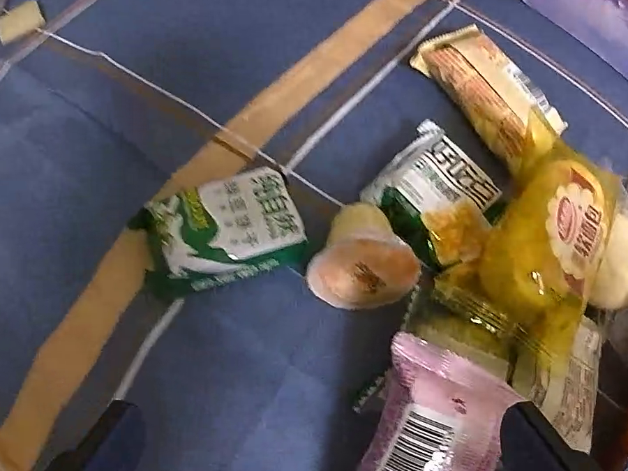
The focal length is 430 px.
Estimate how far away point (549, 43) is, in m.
0.28
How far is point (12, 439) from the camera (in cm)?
15.8
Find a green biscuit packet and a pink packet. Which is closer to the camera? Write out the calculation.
Green biscuit packet: at (238, 227), depth ≈ 17.8 cm
Pink packet: at (428, 463), depth ≈ 13.4 cm
Compare the depths: 13.4 < 17.8
Closer: pink packet
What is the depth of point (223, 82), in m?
0.23
